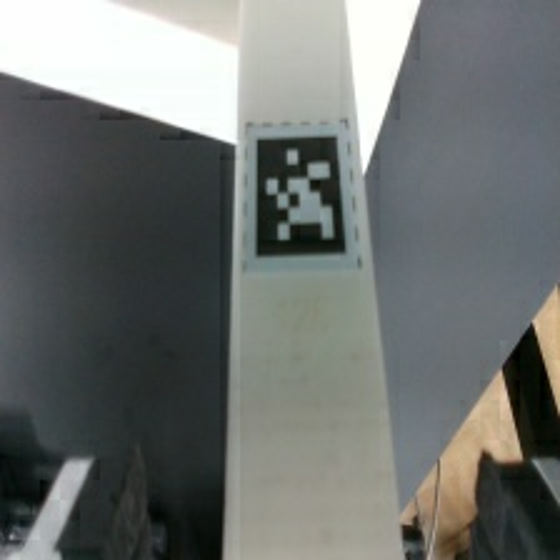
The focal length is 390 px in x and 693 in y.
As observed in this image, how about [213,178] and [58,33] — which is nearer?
[58,33]

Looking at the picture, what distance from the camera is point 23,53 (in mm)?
151

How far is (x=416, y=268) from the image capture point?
257 millimetres

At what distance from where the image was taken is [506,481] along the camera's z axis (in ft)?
0.26

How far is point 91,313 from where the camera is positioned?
269mm

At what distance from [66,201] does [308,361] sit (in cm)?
19.6

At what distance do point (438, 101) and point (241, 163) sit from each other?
141mm

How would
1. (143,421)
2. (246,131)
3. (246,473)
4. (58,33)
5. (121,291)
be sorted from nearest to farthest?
(246,473), (246,131), (58,33), (121,291), (143,421)

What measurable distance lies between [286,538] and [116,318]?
0.23 m

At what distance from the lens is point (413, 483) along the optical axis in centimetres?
40.4

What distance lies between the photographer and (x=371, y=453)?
0.07 meters

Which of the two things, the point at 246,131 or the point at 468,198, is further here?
the point at 468,198

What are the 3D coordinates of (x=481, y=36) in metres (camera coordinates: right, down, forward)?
(0.092, -0.063, 0.184)

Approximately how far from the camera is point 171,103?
0.16m

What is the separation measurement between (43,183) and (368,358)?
207mm

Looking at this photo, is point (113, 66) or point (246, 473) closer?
point (246, 473)

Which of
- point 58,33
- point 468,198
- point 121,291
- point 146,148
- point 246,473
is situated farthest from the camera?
point 121,291

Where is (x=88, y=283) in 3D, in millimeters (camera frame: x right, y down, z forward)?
(-126, 3, 255)

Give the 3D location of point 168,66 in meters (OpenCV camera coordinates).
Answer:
(-0.045, -0.046, 0.155)

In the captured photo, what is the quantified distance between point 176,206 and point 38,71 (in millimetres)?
83

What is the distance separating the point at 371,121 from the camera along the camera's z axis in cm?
17.0

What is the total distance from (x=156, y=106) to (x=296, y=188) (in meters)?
0.09

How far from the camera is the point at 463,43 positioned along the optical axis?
0.610 ft
